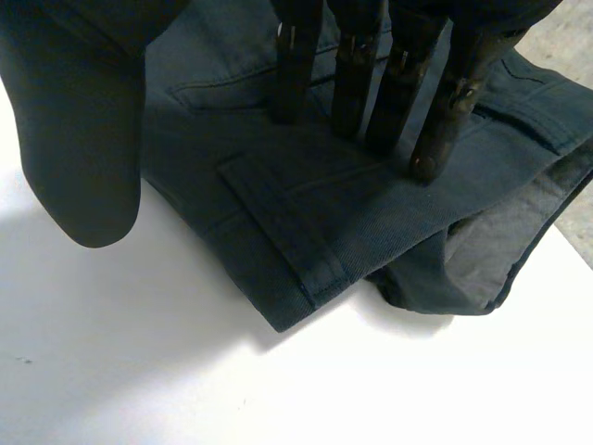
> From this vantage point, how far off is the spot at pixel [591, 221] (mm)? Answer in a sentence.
The distance between the camera and the spot at pixel [591, 221] comes out to 568 mm.
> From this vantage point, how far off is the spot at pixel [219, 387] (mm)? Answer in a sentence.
The distance between the camera and the spot at pixel [219, 387] comes out to 185 mm.
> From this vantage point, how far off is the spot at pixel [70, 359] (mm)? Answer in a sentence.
The distance between the camera and the spot at pixel [70, 359] comes out to 166 mm.
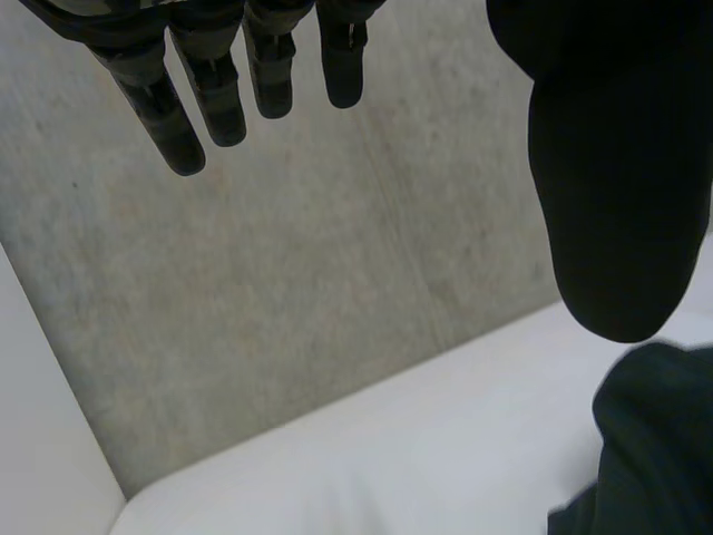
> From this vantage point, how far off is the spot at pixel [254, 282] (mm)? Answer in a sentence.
The distance between the camera and the spot at pixel [254, 282] comes out to 703 mm.
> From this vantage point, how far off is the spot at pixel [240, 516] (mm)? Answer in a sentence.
The distance between the camera and the spot at pixel [240, 516] comes out to 503 mm.
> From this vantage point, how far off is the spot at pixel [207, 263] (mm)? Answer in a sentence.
The distance between the camera and the spot at pixel [207, 263] comes out to 688 mm.
